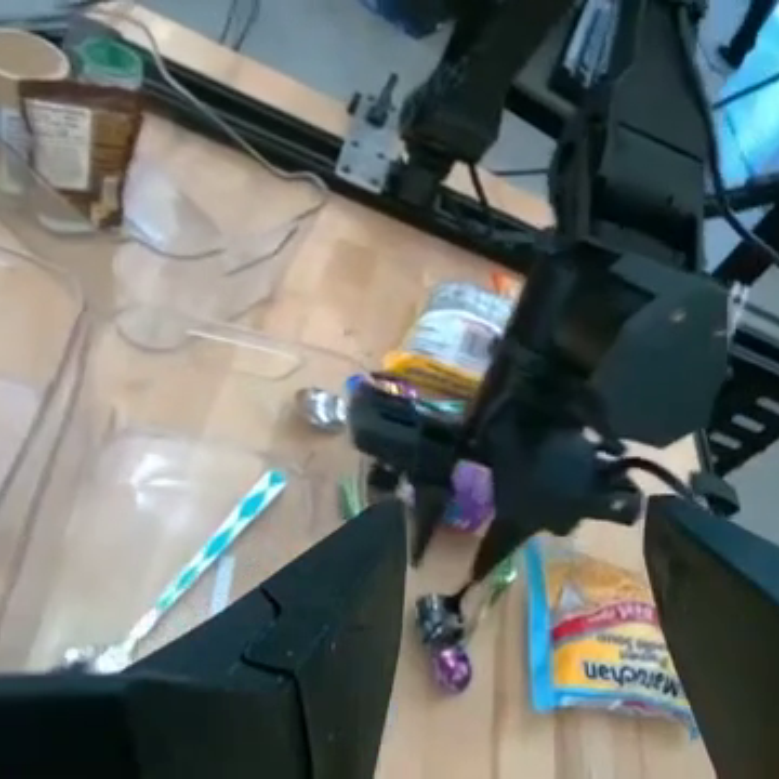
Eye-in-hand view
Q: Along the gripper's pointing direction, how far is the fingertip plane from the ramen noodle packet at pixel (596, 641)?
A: 0.297 m along the approach axis.
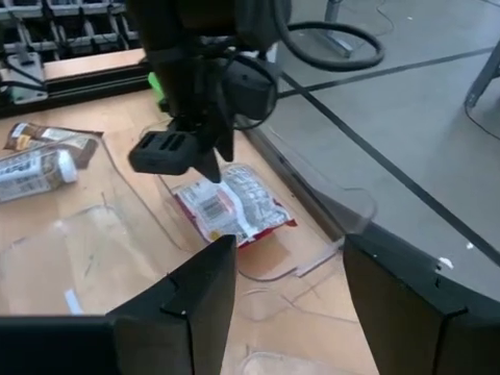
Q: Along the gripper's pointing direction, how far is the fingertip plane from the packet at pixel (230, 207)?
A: 0.269 m along the approach axis.
